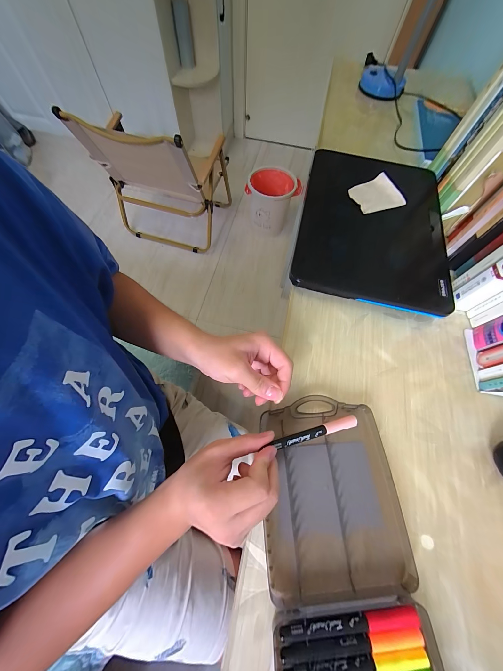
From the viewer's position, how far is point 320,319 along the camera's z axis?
364mm

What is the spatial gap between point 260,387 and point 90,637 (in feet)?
1.279

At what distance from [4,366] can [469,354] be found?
0.541 meters

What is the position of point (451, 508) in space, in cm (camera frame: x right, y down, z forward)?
(23.4, 20.1, 27.1)

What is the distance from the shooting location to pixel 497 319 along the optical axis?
1.096 ft

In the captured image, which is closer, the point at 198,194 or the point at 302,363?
the point at 302,363

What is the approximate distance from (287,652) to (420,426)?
271mm

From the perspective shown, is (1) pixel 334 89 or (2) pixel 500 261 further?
(1) pixel 334 89

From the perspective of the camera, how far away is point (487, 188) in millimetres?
362

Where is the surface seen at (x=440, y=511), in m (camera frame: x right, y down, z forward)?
(0.219, 0.204, 0.270)

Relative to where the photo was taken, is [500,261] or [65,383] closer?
[65,383]

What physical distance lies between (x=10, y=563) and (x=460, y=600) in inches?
16.63

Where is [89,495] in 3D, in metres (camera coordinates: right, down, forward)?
(-0.162, 0.160, 0.232)

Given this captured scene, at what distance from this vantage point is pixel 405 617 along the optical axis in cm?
22.2

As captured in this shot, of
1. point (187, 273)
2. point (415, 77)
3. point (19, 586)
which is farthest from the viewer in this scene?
point (187, 273)

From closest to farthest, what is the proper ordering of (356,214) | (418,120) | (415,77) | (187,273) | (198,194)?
(356,214), (418,120), (415,77), (198,194), (187,273)

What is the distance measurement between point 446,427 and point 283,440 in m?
0.231

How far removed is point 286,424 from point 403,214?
0.458m

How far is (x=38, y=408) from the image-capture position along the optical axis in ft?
0.600

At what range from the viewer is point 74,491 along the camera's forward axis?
0.219 meters

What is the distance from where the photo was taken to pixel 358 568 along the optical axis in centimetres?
24.4

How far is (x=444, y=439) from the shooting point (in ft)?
0.990

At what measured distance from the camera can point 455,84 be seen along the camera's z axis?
775mm
